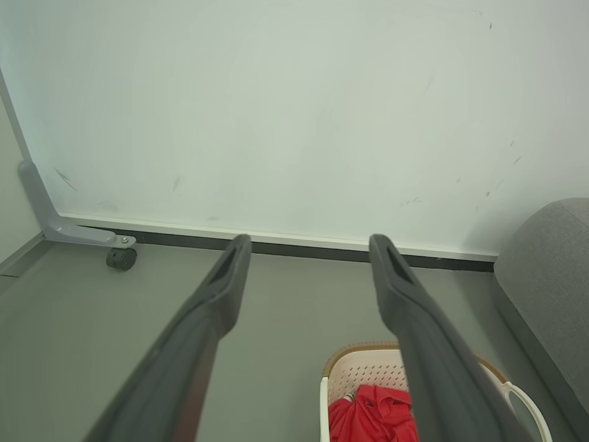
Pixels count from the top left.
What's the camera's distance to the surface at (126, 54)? The depth is 23.3 in.
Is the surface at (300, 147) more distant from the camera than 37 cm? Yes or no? yes
